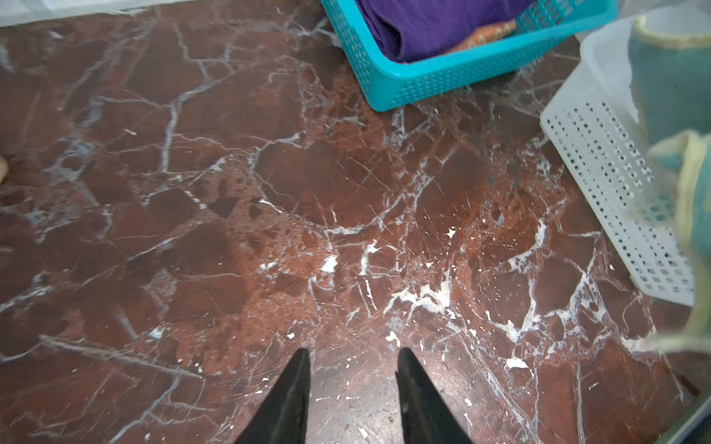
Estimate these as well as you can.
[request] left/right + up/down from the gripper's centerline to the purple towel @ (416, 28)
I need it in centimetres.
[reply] Right by 8.2 cm / up by 14.9 cm.
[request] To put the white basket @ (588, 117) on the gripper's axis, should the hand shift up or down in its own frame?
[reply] Up.
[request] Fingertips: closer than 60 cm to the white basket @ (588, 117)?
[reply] Yes.
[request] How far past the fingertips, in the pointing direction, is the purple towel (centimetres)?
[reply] 31.7 cm.
